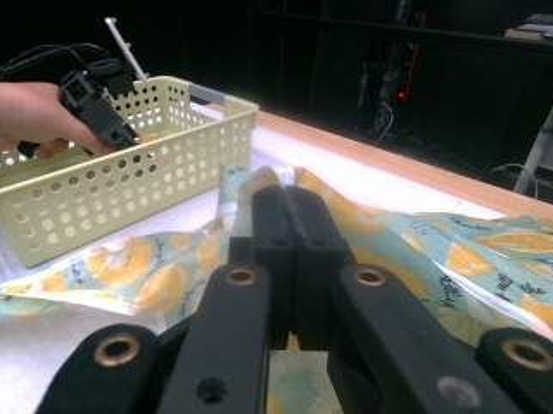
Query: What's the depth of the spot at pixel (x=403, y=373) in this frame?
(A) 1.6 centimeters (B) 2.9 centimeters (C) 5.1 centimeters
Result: C
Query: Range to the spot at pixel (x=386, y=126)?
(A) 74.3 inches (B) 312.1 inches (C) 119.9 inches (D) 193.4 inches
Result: A
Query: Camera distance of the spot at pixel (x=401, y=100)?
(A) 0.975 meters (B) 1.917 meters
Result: B
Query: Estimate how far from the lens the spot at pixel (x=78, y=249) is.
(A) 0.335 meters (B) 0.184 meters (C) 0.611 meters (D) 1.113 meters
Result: A
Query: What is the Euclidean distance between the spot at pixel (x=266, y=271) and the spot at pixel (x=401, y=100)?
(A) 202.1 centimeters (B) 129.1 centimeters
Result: A
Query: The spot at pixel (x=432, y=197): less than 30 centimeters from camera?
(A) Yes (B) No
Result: B
